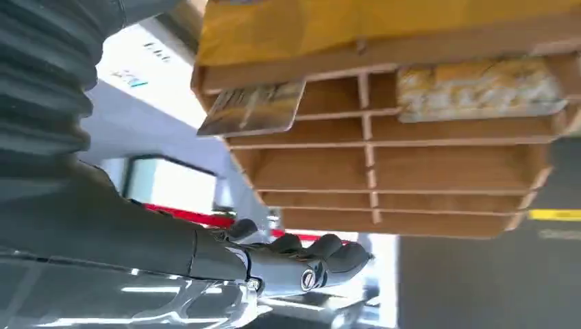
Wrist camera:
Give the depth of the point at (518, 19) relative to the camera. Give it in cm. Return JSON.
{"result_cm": 12.0}
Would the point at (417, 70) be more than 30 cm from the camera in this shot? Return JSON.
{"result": false}
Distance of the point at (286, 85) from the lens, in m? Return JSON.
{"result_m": 0.154}
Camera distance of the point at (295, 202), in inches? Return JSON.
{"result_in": 10.0}
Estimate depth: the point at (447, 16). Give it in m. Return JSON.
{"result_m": 0.130}
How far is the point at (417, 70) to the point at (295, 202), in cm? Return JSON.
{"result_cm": 15.4}
